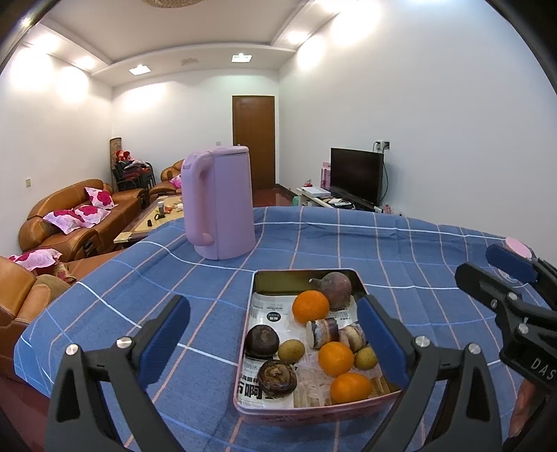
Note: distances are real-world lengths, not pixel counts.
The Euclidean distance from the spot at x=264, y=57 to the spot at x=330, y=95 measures 1990 millimetres.
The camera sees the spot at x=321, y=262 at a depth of 403 millimetres.
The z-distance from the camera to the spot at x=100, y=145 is 2695 millimetres.
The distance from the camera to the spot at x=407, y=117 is 1184 millimetres.
